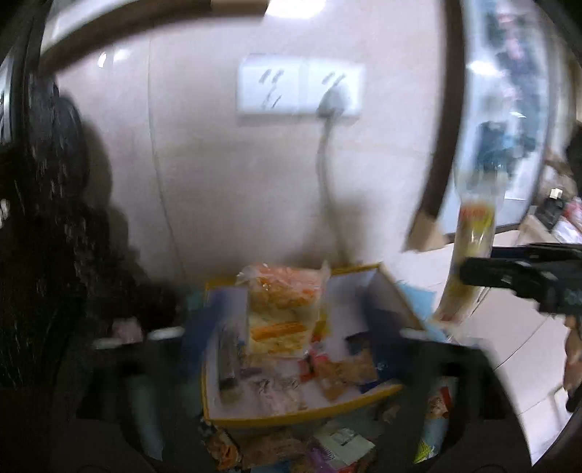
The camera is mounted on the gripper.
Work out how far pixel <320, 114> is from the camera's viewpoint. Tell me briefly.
Somewhere near 28.1cm.
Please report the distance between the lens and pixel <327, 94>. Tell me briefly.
About 26.4cm from the camera.
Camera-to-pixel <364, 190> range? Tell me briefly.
About 37.0cm.
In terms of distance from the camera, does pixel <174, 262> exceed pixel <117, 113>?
yes
